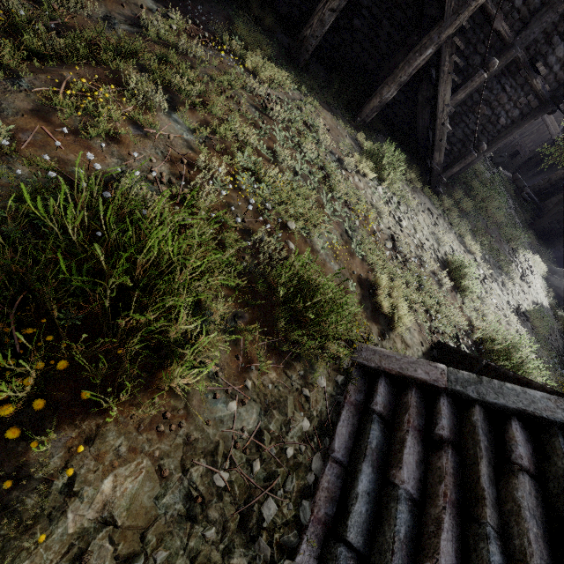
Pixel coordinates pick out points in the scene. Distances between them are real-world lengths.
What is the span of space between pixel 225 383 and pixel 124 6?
6.15m

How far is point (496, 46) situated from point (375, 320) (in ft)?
32.3

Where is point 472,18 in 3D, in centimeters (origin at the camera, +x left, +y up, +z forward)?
(-535, 740, 791)

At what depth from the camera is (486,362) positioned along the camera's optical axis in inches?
159

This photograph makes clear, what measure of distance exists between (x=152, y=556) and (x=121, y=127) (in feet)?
12.1

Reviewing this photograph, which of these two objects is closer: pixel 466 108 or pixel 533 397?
pixel 533 397

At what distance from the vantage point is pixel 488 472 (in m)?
2.50

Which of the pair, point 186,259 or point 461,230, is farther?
point 461,230

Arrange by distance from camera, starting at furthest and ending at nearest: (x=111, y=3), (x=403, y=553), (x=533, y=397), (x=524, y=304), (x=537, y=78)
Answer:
(x=524, y=304) → (x=537, y=78) → (x=111, y=3) → (x=533, y=397) → (x=403, y=553)

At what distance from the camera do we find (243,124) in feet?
14.1

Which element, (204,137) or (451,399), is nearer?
(451,399)

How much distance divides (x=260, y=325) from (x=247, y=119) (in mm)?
3575

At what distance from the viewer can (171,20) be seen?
519 centimetres

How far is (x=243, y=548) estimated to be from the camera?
1982 mm

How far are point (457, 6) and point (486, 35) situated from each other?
2.96 meters

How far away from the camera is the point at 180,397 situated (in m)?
2.17

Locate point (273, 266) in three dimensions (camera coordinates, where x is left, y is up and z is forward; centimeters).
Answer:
(10, 18, 332)

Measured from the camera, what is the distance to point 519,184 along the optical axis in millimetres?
24609

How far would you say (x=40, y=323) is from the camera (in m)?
1.83

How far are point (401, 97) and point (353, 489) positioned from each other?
1121 centimetres

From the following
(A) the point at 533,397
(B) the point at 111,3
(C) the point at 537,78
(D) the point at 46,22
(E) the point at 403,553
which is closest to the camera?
(E) the point at 403,553

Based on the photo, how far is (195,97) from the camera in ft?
13.1

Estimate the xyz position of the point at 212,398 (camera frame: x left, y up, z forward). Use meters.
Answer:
(0.57, -0.96, 2.31)
